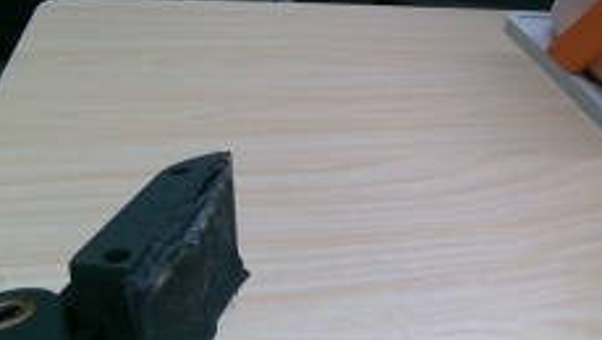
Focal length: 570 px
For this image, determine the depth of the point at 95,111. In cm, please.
Approximately 33 cm.
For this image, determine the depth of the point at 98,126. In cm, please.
I'd say 32 cm.
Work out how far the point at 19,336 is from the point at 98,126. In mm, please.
roughly 264 mm
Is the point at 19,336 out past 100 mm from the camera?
no
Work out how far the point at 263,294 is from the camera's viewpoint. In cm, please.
Roughly 23 cm from the viewpoint.
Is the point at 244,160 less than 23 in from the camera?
yes
